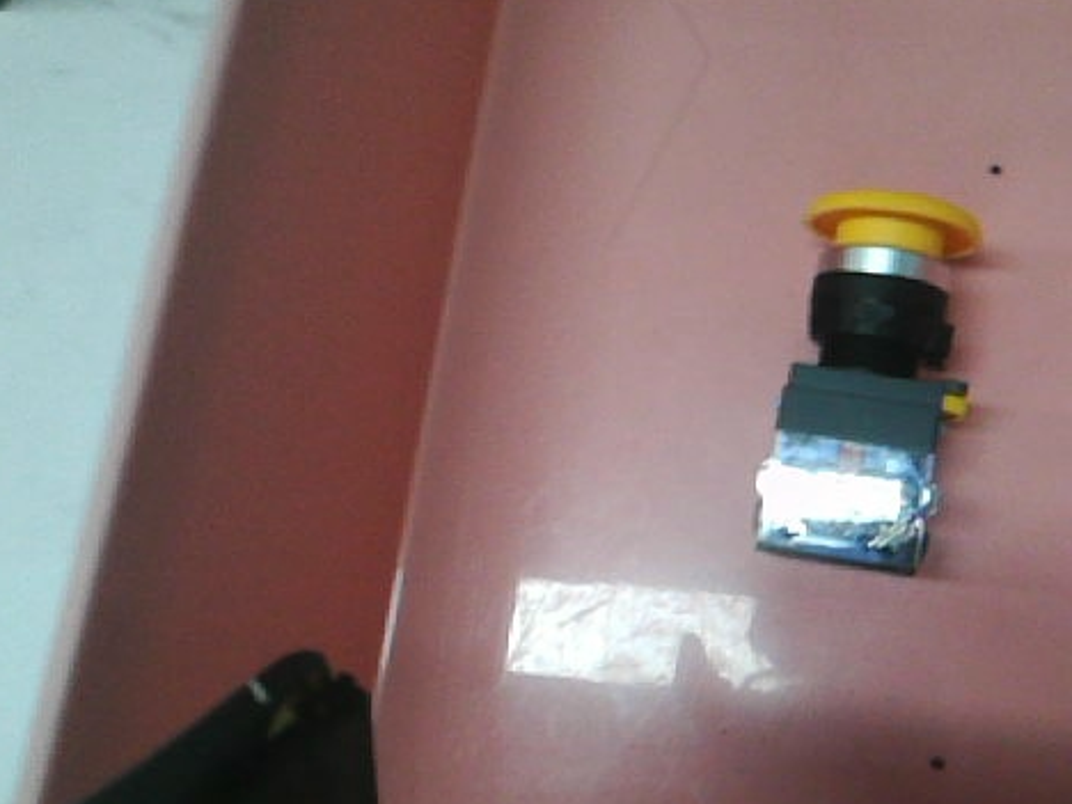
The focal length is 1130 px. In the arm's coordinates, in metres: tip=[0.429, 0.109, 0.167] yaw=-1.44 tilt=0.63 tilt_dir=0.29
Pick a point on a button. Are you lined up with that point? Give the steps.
Button: at (873, 411)
Going straight down, the gripper lands at: (802, 724)
Offset right in the image ~ 0.019 m
Offset up in the image ~ 0.063 m
Image right, in the arm's axes = (cos(yaw), sin(yaw)) = (cos(-1.44), sin(-1.44)) = (0.130, -0.991)
Image up, in the arm's axes = (-sin(yaw), cos(yaw)) = (0.991, 0.130)
Move = offset right * image right + offset up * image up = 0.019 * (0.130, -0.991) + 0.063 * (0.991, 0.130) = (0.065, -0.011) m
Goal = tip + move = (0.429, 0.109) + (0.065, -0.011) = (0.494, 0.098) m
Length of the move = sqrt(0.065**2 + (-0.011)**2) = 0.066 m
Lined up (within 0.02 m)? 0.066 >= 0.02, so no
